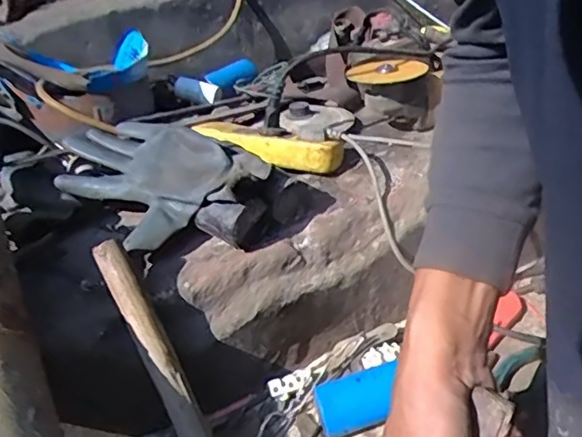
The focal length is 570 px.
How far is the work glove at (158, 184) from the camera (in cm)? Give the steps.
Edge pixels: (55, 178), (228, 178)
Real size ≈ 17.9 cm
Size in pixels = 228 − 55 = 173 px
Distance from the camera = focal length × real size / size in pixels = 570 × 17.9 / 173 = 59.0 cm
